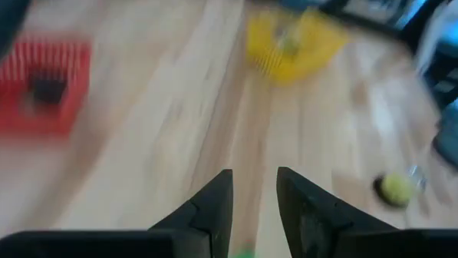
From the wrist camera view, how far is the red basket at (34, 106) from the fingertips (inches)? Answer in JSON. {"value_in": 10.6}
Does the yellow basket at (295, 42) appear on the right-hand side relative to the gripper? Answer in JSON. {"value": true}
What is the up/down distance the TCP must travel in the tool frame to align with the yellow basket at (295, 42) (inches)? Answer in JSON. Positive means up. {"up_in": 2.3}
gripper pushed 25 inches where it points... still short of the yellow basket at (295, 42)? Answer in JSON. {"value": false}
